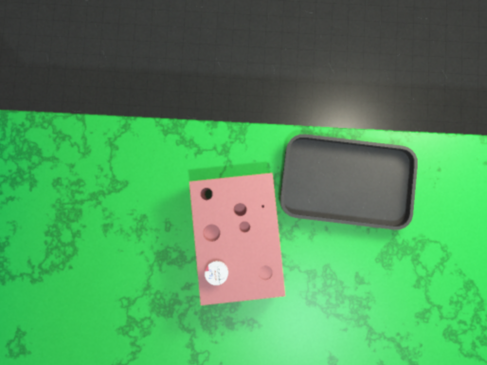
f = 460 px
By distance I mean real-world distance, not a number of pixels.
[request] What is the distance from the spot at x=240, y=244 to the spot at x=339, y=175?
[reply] 22.6 cm
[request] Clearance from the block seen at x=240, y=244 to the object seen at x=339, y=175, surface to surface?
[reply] 1.0 cm
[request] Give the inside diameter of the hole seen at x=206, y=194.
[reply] 2.2 cm
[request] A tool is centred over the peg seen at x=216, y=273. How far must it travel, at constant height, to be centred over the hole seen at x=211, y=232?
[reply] 6.6 cm
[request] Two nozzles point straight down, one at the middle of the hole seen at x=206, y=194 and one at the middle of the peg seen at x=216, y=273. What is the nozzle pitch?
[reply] 13.3 cm
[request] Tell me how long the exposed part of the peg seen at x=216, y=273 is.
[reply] 1.3 cm
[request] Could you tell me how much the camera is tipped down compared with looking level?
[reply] 87°
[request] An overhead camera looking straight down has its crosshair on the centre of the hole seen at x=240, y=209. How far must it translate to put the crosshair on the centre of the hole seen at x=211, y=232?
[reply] 6.2 cm
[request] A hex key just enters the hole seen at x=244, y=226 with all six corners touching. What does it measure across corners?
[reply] 1.9 cm
